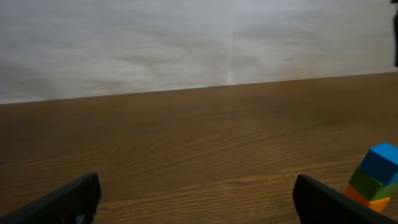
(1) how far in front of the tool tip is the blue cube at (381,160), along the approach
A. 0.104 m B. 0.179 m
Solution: A
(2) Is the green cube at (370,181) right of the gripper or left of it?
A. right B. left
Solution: A
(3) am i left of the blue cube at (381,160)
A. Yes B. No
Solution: A
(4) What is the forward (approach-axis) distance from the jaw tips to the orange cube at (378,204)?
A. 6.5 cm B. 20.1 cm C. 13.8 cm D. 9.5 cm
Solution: D
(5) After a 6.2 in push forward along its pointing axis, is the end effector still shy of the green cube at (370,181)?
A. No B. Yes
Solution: A
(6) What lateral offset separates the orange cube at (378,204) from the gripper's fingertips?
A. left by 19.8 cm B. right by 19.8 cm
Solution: B
